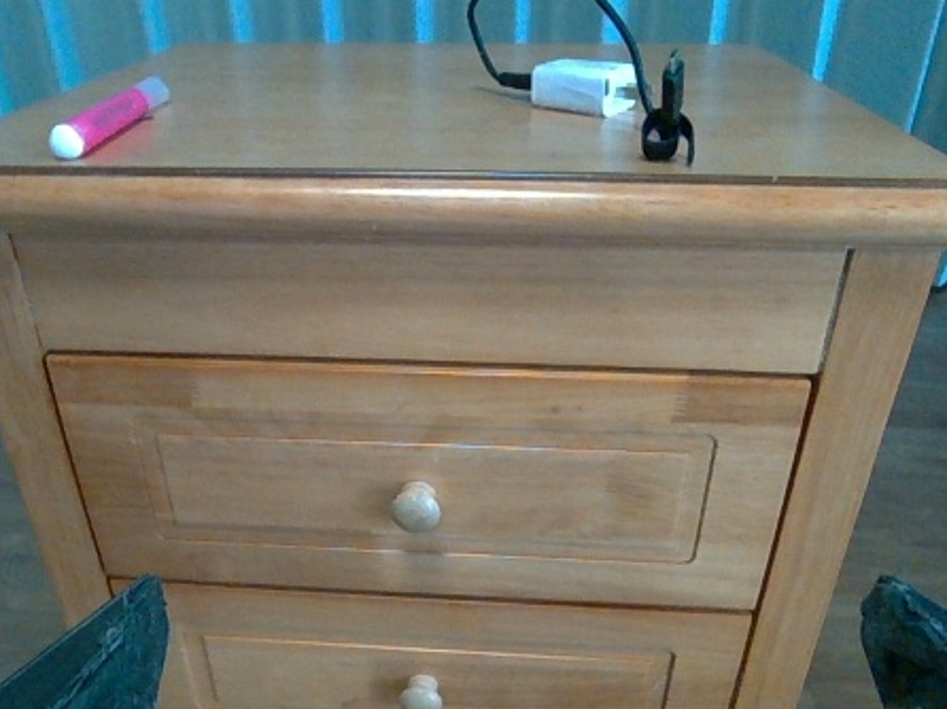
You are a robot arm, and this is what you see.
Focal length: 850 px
forward end effector travel left to the round knob located at [419, 504]: 26.5cm
the round knob located at [419, 504] lateral side vs the fingertips: left
